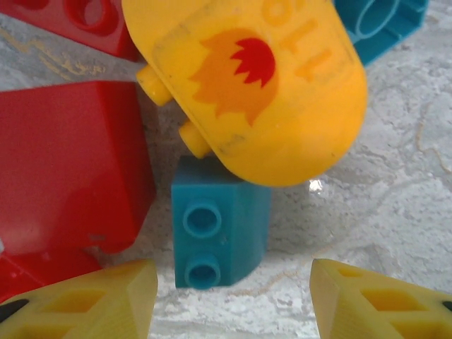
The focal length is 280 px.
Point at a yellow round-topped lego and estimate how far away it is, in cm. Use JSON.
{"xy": [264, 75], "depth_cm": 5.9}
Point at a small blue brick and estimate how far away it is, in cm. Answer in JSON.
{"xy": [220, 210], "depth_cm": 7.1}
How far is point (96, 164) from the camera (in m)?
0.062
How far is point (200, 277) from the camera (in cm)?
7.5
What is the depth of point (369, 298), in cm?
6.8
